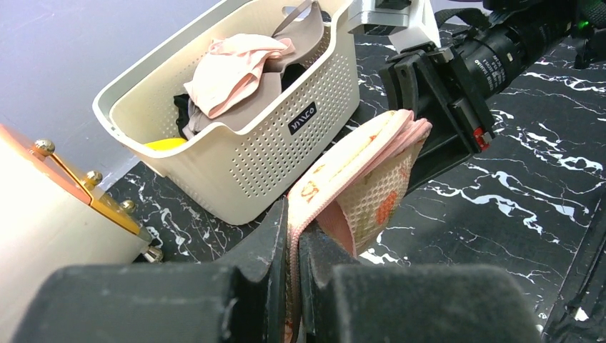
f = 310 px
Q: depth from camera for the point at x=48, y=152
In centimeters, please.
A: 38.0 cm.
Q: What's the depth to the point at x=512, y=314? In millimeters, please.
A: 30 mm.
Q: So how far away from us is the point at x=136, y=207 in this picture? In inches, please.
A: 22.7 in.
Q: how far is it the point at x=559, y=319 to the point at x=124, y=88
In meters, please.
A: 0.631 m.
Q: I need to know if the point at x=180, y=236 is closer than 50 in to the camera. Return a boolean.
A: True
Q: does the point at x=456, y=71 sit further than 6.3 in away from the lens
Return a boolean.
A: True
